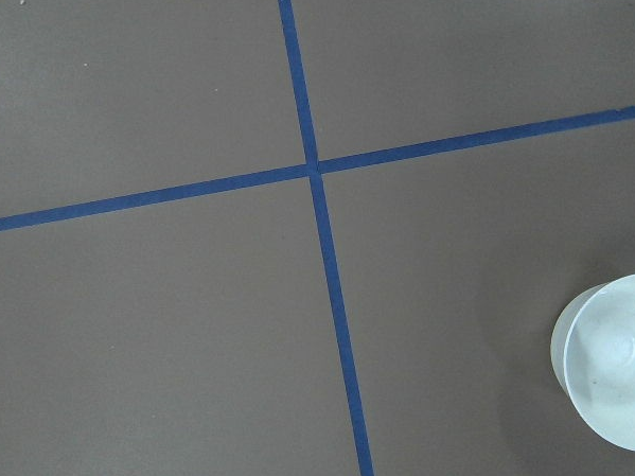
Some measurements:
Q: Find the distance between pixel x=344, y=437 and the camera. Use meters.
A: 0.375 m
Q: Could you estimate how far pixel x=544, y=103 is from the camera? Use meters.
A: 0.377 m
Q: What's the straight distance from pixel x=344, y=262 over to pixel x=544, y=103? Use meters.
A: 0.194 m
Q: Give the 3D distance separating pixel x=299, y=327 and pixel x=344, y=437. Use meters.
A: 0.090 m
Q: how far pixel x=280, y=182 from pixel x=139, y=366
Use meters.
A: 0.179 m
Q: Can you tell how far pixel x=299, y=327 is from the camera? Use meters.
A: 0.377 m
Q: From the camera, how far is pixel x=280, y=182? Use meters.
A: 0.379 m
